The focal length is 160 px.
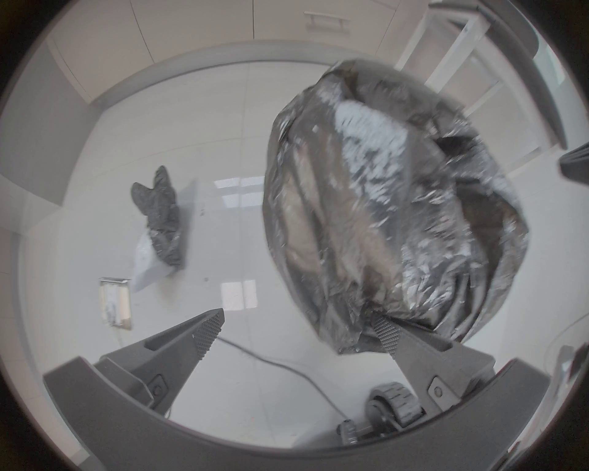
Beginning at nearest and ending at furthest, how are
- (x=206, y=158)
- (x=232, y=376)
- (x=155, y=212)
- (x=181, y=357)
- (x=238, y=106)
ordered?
(x=181, y=357), (x=155, y=212), (x=232, y=376), (x=206, y=158), (x=238, y=106)

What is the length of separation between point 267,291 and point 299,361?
0.519 feet

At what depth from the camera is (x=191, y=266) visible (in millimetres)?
272

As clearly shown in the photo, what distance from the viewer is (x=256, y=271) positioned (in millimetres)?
286

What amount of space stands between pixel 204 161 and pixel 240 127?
12.8cm

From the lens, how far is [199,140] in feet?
1.07

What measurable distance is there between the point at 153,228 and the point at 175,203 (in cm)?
6.2

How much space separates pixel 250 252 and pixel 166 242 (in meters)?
0.15

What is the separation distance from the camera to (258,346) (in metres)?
0.26

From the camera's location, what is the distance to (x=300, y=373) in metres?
0.25

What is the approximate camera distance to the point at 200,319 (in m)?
0.07

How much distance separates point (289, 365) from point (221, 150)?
0.49 metres

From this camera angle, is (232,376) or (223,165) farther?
(223,165)

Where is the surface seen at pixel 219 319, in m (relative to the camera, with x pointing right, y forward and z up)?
(-0.046, 0.086, -0.052)

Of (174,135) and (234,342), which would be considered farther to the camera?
(174,135)

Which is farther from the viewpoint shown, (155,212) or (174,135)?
(174,135)

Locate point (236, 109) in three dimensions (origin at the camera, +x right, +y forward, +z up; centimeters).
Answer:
(-15.8, 35.5, 35.3)

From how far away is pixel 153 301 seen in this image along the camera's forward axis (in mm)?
245

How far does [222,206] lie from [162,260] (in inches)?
5.97

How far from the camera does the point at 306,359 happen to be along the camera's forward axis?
263 millimetres

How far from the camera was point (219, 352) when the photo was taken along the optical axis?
0.805 ft

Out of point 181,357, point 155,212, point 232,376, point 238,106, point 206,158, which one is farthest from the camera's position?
point 238,106

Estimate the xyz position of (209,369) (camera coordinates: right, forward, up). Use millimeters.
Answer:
(-168, 234, -268)
